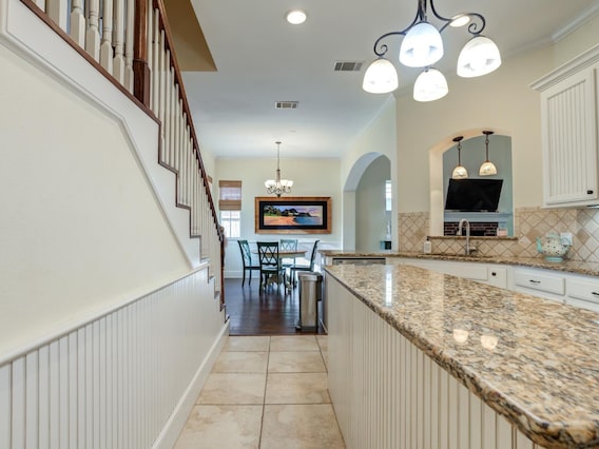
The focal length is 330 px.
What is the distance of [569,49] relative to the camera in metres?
3.02

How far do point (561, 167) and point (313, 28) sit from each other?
238cm

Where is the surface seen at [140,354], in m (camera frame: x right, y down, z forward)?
(-0.71, 0.58, 1.42)

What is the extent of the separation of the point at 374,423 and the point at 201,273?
1675mm

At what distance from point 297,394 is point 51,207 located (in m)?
2.01

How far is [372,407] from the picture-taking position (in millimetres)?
1238

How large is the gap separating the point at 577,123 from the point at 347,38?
199 centimetres

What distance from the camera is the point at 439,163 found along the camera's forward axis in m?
4.04

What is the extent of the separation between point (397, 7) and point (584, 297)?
8.19 feet

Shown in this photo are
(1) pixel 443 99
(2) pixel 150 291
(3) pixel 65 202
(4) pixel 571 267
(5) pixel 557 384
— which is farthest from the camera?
(1) pixel 443 99

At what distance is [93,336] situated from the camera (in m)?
1.06

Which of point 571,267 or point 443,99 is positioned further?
point 443,99

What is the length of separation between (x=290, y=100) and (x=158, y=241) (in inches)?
129

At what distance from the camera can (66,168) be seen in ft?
3.22

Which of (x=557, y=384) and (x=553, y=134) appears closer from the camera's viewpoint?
(x=557, y=384)

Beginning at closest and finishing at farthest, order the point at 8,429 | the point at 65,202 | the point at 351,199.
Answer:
the point at 8,429, the point at 65,202, the point at 351,199

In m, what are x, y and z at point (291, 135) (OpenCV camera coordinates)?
(-0.15, -1.63, 5.98)

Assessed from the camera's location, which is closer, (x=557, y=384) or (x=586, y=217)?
(x=557, y=384)

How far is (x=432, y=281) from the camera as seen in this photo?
154 centimetres

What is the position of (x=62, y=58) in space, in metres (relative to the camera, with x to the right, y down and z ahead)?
(-0.70, -0.49, 0.94)

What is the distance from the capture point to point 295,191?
25.3 feet

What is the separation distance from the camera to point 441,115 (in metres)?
3.87

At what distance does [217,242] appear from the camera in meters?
3.28
